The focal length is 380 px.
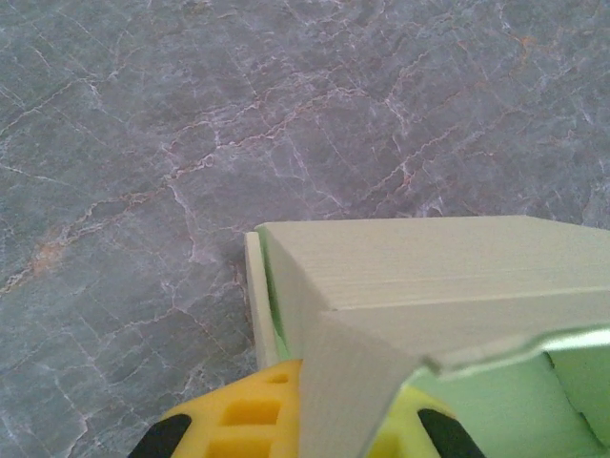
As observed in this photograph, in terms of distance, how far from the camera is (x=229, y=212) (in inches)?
7.64

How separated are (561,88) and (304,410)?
0.353 m

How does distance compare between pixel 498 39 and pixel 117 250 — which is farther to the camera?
pixel 498 39

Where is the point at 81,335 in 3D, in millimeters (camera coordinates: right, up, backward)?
(-95, -46, -162)

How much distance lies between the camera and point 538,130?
0.285 meters

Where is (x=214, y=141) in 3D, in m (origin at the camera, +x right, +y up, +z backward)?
(-0.045, 0.047, -0.199)

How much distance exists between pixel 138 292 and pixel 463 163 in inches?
8.47

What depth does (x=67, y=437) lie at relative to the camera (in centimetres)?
15.3

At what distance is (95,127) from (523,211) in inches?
10.69

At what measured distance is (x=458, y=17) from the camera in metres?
0.280

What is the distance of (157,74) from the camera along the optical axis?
19.6 cm

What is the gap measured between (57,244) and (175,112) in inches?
3.37

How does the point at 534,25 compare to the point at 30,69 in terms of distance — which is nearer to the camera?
the point at 30,69

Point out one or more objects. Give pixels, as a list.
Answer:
- paper box [419, 277]

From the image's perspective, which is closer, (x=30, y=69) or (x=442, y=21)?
(x=30, y=69)

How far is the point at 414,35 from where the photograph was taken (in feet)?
0.857

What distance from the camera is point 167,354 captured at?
17.2 cm

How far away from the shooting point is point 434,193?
0.240 meters
